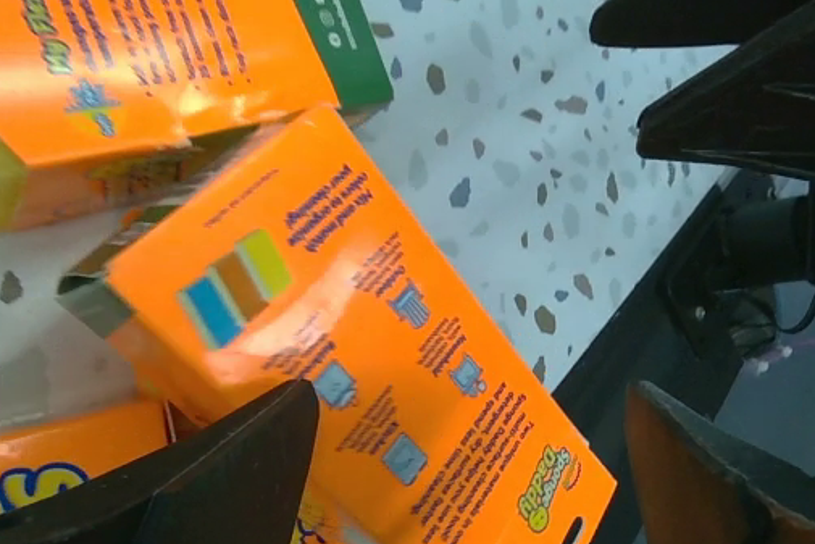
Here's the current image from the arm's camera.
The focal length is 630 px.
Say how far the tool tip is from the shelved sponge pack @ (454, 485). In cm, please. Round it.
Answer:
~4 cm.
